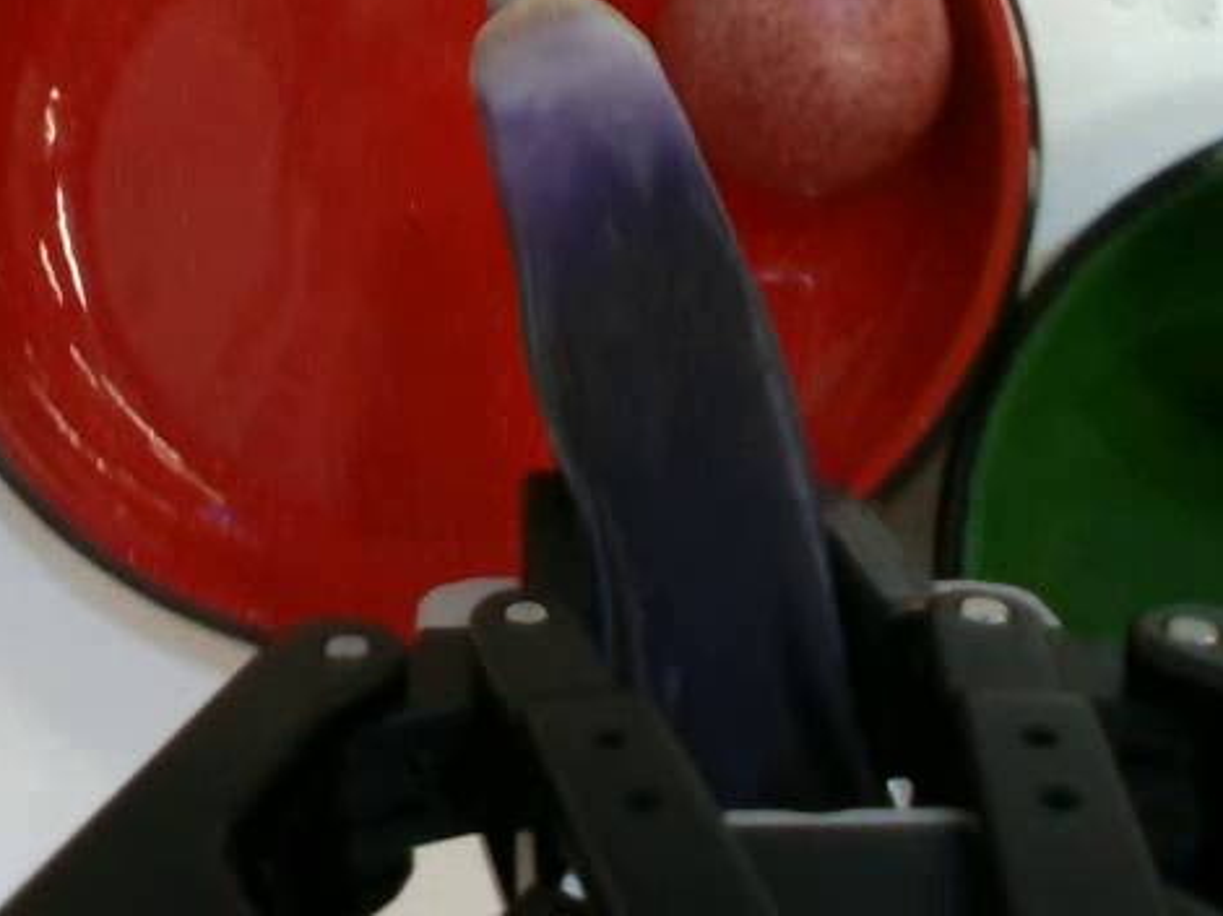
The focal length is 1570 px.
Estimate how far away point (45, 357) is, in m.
0.343
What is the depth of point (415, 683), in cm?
13.8
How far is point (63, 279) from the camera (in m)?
0.355
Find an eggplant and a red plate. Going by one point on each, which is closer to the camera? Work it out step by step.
Eggplant: pixel (664, 425), depth: about 17.0 cm
Red plate: pixel (141, 186), depth: about 36.7 cm
Compare the depths: 17.0 < 36.7
Closer to the camera: eggplant
